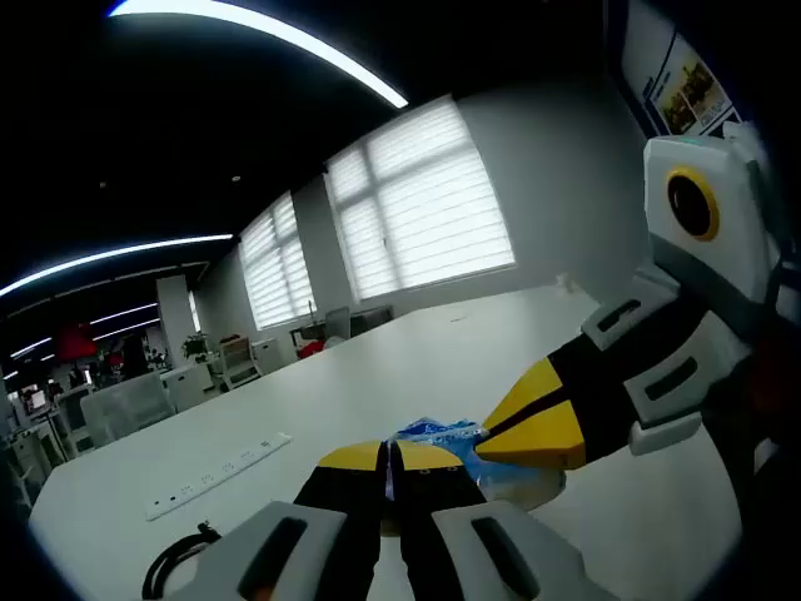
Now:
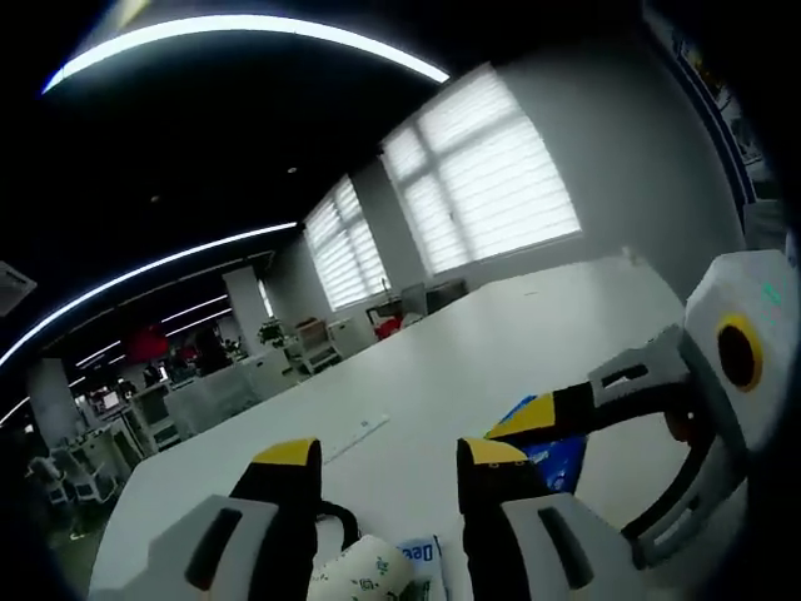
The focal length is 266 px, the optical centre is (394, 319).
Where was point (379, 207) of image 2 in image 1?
[315, 227]
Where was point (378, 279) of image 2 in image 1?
[305, 301]
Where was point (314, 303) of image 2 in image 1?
[240, 320]
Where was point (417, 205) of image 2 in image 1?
[352, 229]
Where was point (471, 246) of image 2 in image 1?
[401, 273]
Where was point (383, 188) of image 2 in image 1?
[321, 208]
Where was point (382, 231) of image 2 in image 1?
[314, 252]
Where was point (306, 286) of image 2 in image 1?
[234, 302]
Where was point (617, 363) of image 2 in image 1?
moved
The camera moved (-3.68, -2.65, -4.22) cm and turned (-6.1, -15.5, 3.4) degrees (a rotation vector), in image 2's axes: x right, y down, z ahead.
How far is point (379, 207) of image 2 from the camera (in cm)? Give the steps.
Same point in image 1: (315, 227)
Lens distortion: small
Without the rotation = (315, 227) rotated by (6.1, 15.5, -3.4) degrees = (381, 202)
Parallax in y = 202 - 207 = -5 px, too small to triangulate
Depth ≈ 315.3 cm
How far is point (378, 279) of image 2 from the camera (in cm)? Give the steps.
Same point in image 1: (305, 301)
Lens distortion: small
Without the rotation = (305, 301) rotated by (6.1, 15.5, -3.4) degrees = (378, 277)
Parallax in y = 277 - 279 = -2 px, too small to triangulate
Depth ≈ 365.0 cm
